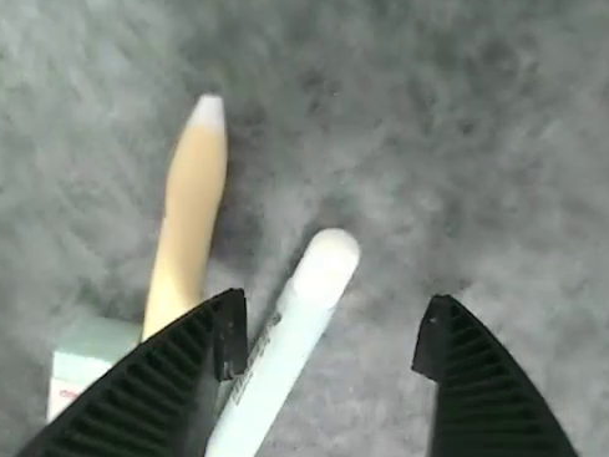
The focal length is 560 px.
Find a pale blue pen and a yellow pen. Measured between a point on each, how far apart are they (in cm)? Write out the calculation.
Pale blue pen: at (285, 331), depth ≈ 12.4 cm
Yellow pen: at (186, 219), depth ≈ 11.6 cm
Difference across the image ≈ 3.2 cm
Depth difference = 12.4 − 11.6 = 0.8 cm
Total distance = √(difference across the image² + depth difference²) = √(3.2² + 0.8²) = 3.3 cm
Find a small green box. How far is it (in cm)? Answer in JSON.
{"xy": [86, 367], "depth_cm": 12.4}
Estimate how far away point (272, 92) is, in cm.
11.6
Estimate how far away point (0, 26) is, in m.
0.112
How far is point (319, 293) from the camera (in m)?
0.120
